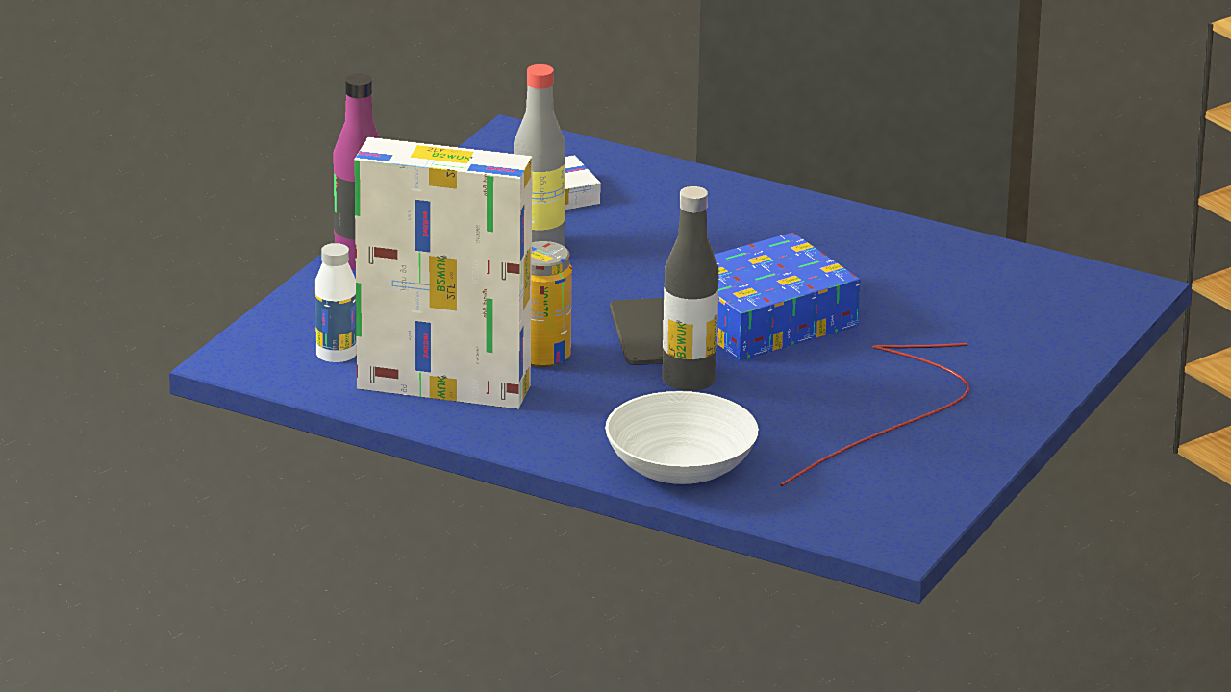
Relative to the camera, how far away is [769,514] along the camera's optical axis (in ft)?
16.69

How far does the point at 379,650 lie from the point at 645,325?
3.550ft

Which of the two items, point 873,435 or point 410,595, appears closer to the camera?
point 873,435

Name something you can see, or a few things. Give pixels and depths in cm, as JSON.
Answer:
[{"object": "box", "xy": [781, 296], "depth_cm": 539.1}, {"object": "phone", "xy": [640, 329], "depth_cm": 542.9}]

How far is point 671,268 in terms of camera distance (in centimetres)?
526.4

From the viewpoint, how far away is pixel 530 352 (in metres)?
5.30

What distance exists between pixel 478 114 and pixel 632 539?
4.473ft

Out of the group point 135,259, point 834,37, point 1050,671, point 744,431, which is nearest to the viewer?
point 744,431

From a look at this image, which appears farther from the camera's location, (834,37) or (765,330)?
(834,37)

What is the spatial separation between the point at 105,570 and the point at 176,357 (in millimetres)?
610

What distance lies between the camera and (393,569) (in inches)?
257.92

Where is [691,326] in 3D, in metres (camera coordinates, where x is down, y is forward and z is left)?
(-0.022, 5.282, -0.084)

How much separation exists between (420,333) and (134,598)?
133.8 cm

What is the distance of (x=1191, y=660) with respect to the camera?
637.8 centimetres

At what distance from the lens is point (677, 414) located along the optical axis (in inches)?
205.58

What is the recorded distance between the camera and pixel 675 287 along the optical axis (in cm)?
526.6

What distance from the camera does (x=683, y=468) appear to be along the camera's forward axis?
508.2 centimetres

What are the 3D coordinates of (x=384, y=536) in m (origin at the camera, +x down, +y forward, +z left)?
(0.263, 6.627, 0.319)
